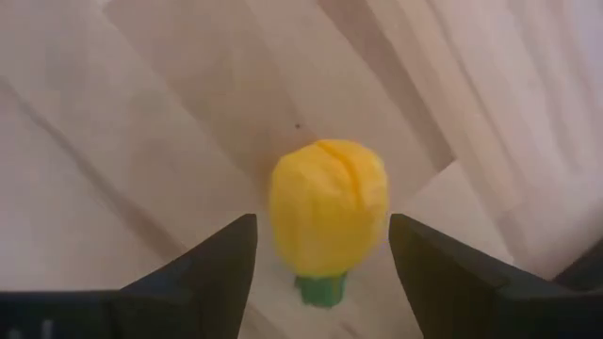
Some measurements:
If we only count the gripper's forward direction, how far is the green stem at 322,290 from the fingertips?
Answer:
It's 0.02 m.
To aim the TCP right at the green stem at 322,290, is that up or down in the image?
Answer:
Down from the camera's view.
